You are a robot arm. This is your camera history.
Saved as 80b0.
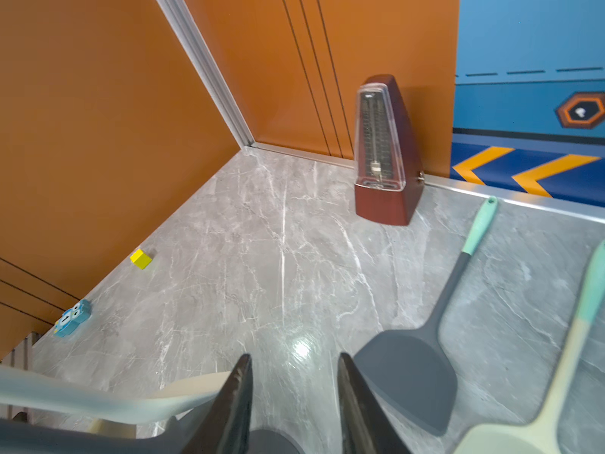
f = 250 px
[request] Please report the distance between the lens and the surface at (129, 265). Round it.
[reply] 62 cm.
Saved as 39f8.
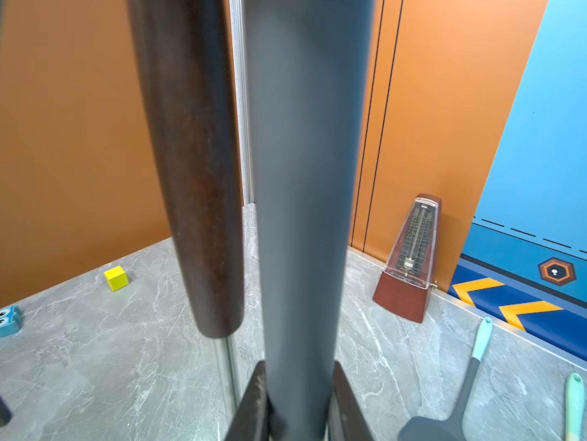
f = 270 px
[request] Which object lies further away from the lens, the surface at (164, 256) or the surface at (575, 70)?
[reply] The surface at (164, 256).
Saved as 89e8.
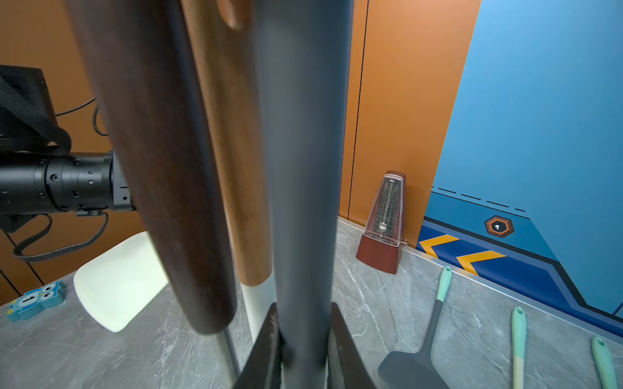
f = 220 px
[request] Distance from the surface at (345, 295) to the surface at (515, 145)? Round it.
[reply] 41 cm.
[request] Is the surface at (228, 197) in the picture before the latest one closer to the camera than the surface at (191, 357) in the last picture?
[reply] Yes.
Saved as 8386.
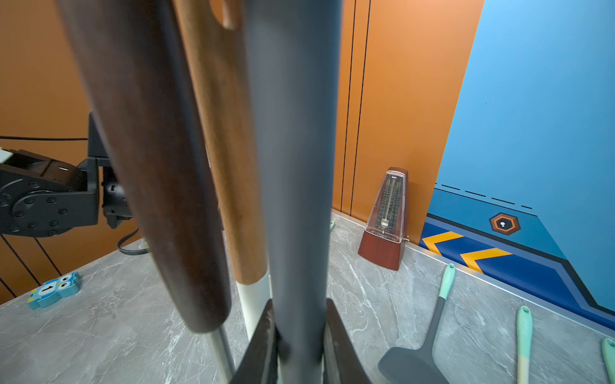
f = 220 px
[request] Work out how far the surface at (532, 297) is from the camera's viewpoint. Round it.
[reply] 42 cm.
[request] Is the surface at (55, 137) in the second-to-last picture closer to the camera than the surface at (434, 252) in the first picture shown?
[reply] Yes.
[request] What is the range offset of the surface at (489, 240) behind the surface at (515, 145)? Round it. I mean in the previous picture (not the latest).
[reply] 8 cm.
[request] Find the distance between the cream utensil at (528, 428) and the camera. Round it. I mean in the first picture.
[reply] 24 cm.
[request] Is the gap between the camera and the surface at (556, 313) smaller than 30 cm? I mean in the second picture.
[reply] No.
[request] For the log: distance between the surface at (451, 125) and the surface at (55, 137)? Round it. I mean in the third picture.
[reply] 59 cm.
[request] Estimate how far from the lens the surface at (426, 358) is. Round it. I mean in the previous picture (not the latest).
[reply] 34 cm.
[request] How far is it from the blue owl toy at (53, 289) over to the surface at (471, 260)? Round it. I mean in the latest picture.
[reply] 90 cm.
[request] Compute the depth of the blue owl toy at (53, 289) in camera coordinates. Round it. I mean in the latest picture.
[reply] 43 cm.
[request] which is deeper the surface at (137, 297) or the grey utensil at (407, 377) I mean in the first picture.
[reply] The surface at (137, 297).
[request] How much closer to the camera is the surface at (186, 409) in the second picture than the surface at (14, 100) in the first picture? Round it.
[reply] 11 cm.
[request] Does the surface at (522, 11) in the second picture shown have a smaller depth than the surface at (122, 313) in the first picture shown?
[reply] Yes.
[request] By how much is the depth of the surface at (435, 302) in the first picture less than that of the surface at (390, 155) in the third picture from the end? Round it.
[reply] 24 cm.
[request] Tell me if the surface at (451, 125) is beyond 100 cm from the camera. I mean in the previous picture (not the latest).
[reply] No.
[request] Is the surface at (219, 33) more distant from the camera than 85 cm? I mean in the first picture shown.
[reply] No.
